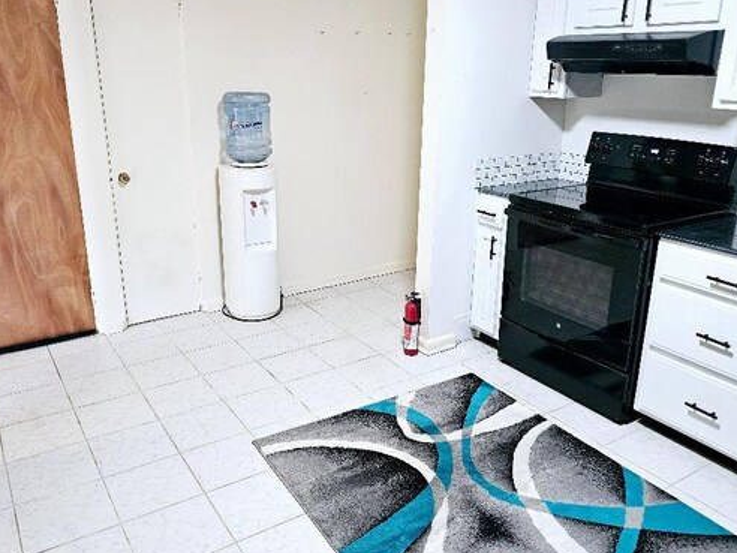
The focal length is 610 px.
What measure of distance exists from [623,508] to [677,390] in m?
0.60

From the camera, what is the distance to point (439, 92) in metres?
3.06

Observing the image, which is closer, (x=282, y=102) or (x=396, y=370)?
(x=396, y=370)

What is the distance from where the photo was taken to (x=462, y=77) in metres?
3.08

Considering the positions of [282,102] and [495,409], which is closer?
[495,409]

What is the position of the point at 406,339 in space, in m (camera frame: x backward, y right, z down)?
(-3.44, 0.21, 0.35)

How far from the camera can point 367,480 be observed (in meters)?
2.41

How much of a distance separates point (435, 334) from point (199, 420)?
1378 millimetres

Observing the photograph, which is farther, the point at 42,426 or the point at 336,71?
the point at 336,71

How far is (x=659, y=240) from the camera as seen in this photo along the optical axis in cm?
255

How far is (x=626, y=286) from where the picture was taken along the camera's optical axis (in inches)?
105

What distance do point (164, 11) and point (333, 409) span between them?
94.6 inches

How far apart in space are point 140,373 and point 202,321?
726 mm

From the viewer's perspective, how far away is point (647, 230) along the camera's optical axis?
254 cm

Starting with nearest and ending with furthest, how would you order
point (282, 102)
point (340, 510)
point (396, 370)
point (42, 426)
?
point (340, 510)
point (42, 426)
point (396, 370)
point (282, 102)

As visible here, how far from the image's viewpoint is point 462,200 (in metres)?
3.32

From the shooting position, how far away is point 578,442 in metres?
2.68

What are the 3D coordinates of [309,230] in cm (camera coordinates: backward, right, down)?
(-431, -42, -33)

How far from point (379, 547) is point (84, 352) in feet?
7.13

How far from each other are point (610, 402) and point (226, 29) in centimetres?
293

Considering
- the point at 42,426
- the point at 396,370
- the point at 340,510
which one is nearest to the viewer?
the point at 340,510

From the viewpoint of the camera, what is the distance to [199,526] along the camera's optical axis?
2160mm

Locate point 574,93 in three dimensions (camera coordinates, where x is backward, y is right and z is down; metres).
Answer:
(-3.26, 1.10, -0.98)
